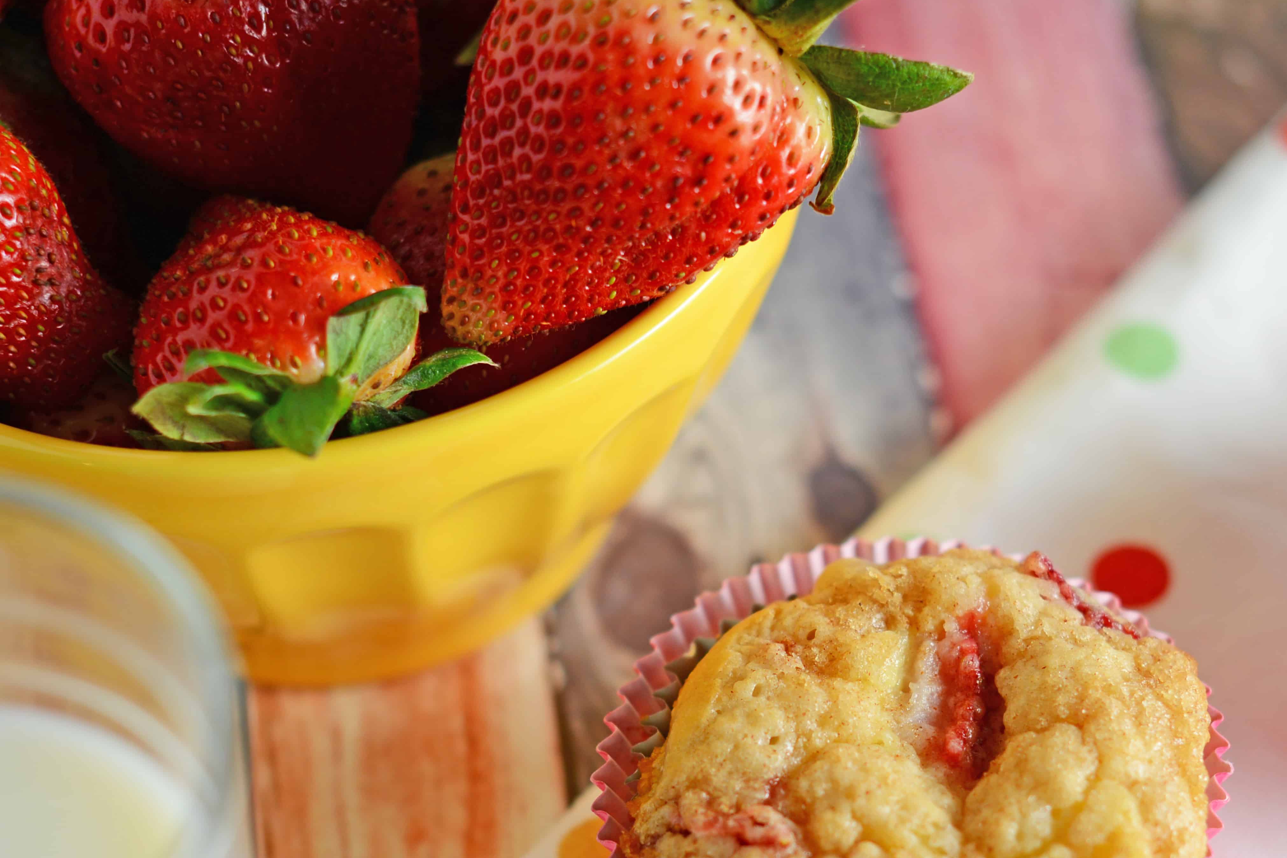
Not the length, the width: how wide is the green strawberry leaf at (883, 79), in metres?
0.006 m.
The strawberry with green stem at (278, 334) — real length?
Options: 0.038 m | 0.061 m | 0.098 m
0.038 m
From the image, estimate how long the green strawberry leaf at (883, 79) really is. (in metres)
0.018 m.
How far into the scene is the muffin at (927, 791), counting from the camera?
Options: 0.521 m | 0.289 m | 0.939 m | 1.694 m
0.289 m
